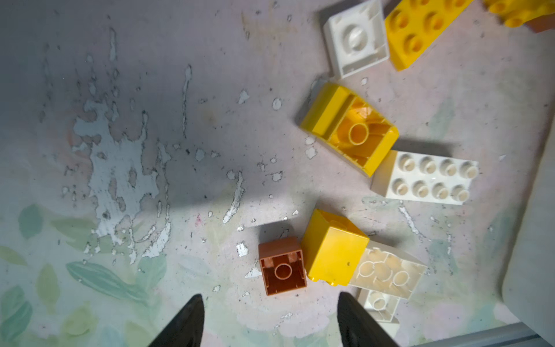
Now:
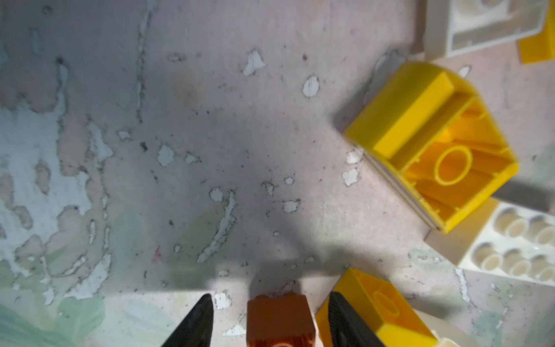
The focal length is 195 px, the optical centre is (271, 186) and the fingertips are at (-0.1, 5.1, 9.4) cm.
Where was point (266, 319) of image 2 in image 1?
[269, 250]
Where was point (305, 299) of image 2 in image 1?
[295, 238]
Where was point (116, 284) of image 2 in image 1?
[174, 243]
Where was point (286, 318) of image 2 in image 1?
[282, 248]
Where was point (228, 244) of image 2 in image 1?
[241, 207]
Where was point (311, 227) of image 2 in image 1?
[292, 189]
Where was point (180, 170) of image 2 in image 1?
[208, 163]
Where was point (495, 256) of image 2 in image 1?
[403, 184]
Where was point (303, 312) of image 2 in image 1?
[293, 243]
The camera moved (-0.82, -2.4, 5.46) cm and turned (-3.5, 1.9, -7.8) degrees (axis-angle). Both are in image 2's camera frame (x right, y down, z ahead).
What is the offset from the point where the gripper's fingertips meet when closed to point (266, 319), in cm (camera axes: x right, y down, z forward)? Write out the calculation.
In image 1: (269, 250)
Lens distortion: small
Without the rotation = (269, 250) rotated by (3.5, -1.9, 7.8) degrees = (255, 236)
Shift in y = 236 - 319 = -83 px
Pixels from centre = 236 - 186 = 50 px
Depth = (focal length * move down - pixels from centre * move ahead) / shift = (195 * (-2.4) - 50 * 5.46) / (-83) = (-468 - 273) / (-83) = -741 / (-83) = 8.9 cm
Right of the camera ≈ -0.2 cm
Down from the camera ≈ 5.7 cm
Offset = (right, down, depth) - fingertips = (-0.2, 5.7, 8.9) - (-0.1, 5.1, 9.4) = (-0.1, 0.6, -0.5) cm
Between the fingers? yes
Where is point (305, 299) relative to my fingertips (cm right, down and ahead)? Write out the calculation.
In image 1: (295, 238)
Lens distortion: small
Without the rotation = (295, 238) rotated by (3.5, -1.9, 7.8) degrees = (282, 228)
Shift in y = 228 - 299 = -71 px
Pixels from centre = 228 - 186 = 42 px
Depth = (focal length * move down - pixels from centre * move ahead) / shift = (195 * (-2.4) - 42 * 5.46) / (-71) = (-468 - 229.32) / (-71) = -697.32 / (-71) = 9.8 cm
Right of the camera ≈ 1.7 cm
Down from the camera ≈ 5.3 cm
Offset = (right, down, depth) - fingertips = (1.7, 5.3, 9.8) - (-0.1, 5.1, 9.4) = (1.8, 0.2, 0.4) cm
Between the fingers? yes
